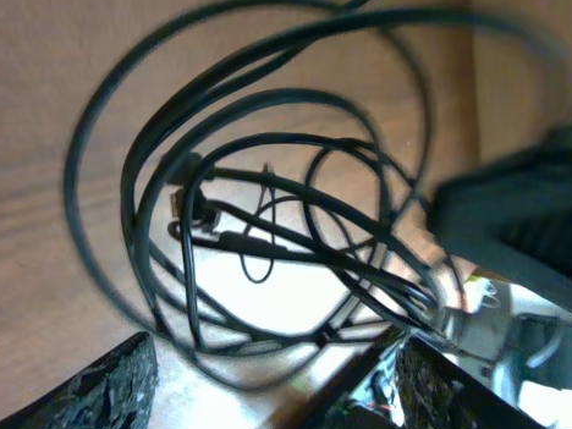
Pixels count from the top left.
The depth of the spot at pixel x=125, y=153 is 30.0 cm.
Measured point to point, the spot at pixel x=82, y=188 and the spot at pixel x=474, y=117 are 71.6 cm apart.
The depth of the spot at pixel x=474, y=117 is 75.8 cm.
